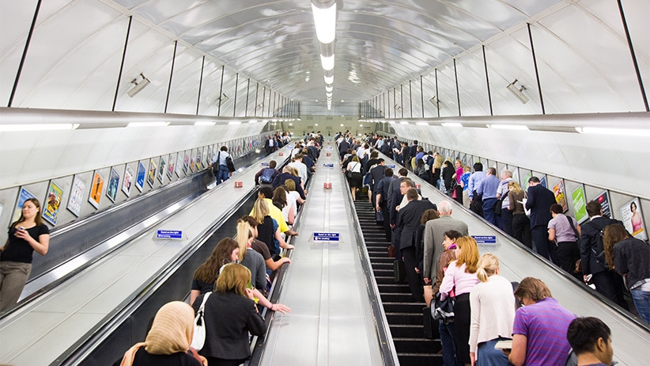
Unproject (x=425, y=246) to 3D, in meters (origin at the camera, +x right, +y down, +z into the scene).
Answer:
(1.46, 0.93, 5.18)

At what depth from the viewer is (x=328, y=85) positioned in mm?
24531

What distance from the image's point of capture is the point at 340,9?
33.1 ft

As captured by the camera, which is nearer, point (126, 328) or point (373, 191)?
point (126, 328)

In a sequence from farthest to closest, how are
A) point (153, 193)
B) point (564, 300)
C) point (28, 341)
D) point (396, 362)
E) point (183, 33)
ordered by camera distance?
point (153, 193)
point (183, 33)
point (564, 300)
point (28, 341)
point (396, 362)

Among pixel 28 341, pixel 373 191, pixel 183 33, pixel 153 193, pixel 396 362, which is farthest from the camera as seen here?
pixel 153 193

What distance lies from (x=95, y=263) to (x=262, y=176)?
15.8 feet

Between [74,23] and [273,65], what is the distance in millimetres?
12429

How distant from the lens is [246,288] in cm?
327

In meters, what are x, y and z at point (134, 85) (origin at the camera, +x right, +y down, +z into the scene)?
(-4.81, -2.45, 8.96)

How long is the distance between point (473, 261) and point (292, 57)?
15377 mm

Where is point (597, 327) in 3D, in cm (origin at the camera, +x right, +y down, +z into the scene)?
(181, 96, 236)

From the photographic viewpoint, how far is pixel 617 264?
4.88 meters

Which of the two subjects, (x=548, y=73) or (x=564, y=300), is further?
(x=548, y=73)

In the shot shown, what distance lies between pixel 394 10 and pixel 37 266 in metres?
10.0

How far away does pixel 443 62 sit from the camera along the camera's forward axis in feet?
40.2

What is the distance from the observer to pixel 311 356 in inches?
144

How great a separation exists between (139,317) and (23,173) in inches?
209

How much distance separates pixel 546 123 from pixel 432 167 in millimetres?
9994

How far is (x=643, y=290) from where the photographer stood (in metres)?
4.65

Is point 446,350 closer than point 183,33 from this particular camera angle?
Yes

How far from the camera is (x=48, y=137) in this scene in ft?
25.2

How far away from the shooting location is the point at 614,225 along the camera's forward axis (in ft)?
16.7
